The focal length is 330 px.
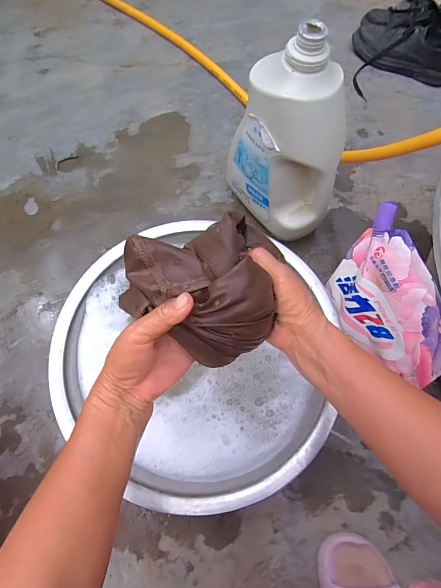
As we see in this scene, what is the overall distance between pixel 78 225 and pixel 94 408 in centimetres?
50.0

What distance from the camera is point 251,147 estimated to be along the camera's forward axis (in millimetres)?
538

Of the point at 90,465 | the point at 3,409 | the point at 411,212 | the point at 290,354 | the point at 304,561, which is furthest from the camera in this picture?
the point at 411,212

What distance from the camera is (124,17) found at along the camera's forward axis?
925 mm

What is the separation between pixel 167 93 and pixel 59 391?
73.7 cm

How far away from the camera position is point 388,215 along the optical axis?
0.396 meters

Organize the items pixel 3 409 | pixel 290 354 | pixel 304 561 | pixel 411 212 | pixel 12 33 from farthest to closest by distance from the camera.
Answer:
pixel 12 33
pixel 411 212
pixel 3 409
pixel 304 561
pixel 290 354

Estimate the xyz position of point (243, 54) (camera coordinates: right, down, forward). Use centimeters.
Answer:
(5.8, -61.5, 85.6)

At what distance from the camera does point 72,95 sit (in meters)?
0.819

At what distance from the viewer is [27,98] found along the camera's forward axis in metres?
0.821

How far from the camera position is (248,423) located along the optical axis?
0.468 meters

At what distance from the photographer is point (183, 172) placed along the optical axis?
73.2 cm

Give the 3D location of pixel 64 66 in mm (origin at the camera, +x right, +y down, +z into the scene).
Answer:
(-402, -589, 860)

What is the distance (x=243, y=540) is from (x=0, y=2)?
1427mm

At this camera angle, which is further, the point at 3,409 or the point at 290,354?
the point at 3,409

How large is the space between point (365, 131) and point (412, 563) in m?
0.812

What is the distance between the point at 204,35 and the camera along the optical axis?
3.004 feet

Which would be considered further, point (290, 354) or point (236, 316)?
point (290, 354)

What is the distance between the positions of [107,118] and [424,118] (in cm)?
73.3

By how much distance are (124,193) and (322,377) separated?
0.584 metres

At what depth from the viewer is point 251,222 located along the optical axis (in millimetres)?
692

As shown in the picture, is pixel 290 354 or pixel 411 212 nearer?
pixel 290 354

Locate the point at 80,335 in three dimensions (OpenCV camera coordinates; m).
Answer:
(-0.199, 0.059, 0.474)
